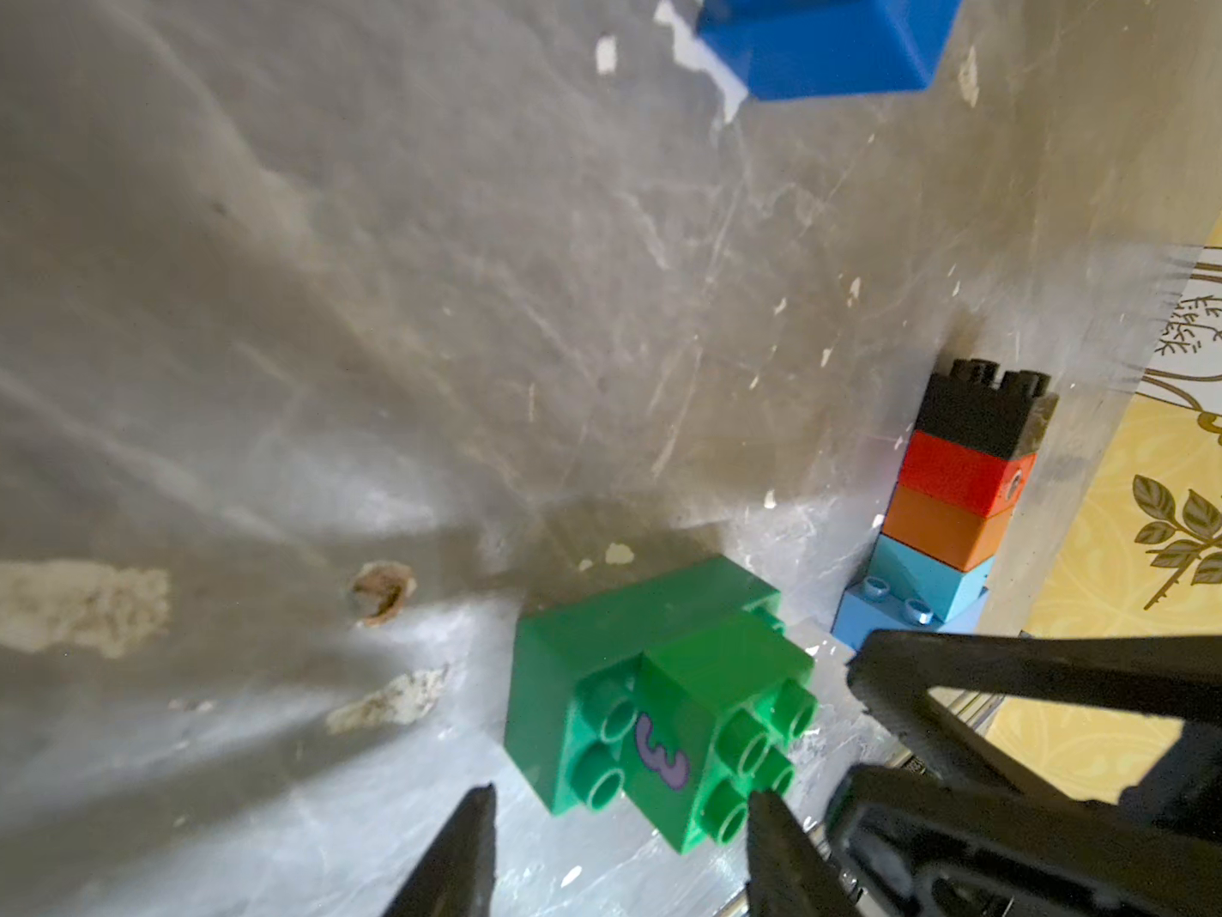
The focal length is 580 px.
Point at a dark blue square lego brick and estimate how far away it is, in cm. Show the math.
Pixel: (801, 45)
Edge pixels: (712, 48), (943, 48)
Apparent size = 943 - 712 = 231 px
Actual size ≈ 3.4 cm
Distance = focal length · actual size / apparent size = 580 · 3.4 / 231 = 8.5 cm
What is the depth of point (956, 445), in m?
0.195
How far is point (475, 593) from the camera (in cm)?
10.3
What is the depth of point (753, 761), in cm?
10.4
